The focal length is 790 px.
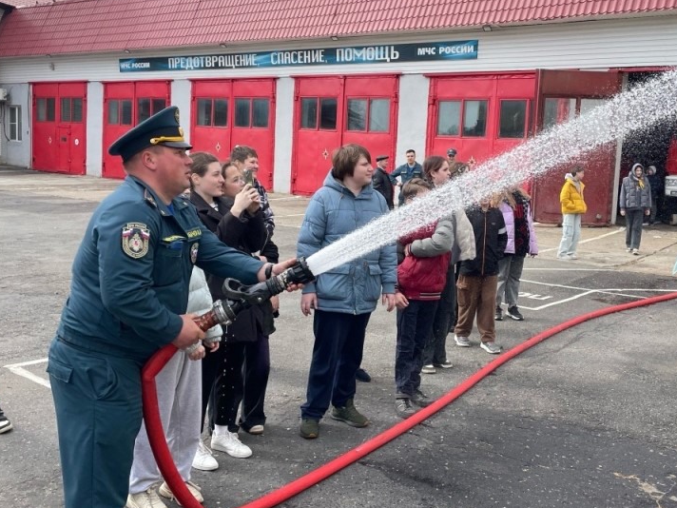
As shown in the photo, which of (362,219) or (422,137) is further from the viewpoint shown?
(422,137)

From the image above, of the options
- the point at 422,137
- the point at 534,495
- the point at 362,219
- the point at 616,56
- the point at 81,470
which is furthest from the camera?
the point at 422,137

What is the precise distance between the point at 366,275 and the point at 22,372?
3336 millimetres

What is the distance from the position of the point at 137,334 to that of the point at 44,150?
33629mm

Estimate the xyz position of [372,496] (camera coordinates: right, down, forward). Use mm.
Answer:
(195, 1393, 4517)

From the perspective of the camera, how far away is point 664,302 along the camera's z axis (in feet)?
33.8

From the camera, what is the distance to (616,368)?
7.18m

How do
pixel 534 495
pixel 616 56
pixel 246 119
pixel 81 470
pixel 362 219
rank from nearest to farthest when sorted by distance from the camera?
1. pixel 81 470
2. pixel 534 495
3. pixel 362 219
4. pixel 616 56
5. pixel 246 119

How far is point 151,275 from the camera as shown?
130 inches

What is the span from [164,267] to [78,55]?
31.0m

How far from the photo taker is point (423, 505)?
14.4 ft

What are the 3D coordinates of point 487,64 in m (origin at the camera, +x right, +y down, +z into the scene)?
(3.86, -4.91, 20.32)

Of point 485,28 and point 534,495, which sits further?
point 485,28

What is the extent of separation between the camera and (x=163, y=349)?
11.1 ft

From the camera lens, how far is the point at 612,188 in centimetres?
1903

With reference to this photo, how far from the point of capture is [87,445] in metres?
3.26

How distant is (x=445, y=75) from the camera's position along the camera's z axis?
21.3m

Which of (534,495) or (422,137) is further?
(422,137)

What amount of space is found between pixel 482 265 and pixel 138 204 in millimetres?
4849

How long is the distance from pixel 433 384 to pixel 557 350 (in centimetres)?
180

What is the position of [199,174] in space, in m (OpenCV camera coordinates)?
(-0.87, -0.50, 5.04)

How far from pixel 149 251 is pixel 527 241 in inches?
262

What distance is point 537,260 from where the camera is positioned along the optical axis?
1392 centimetres
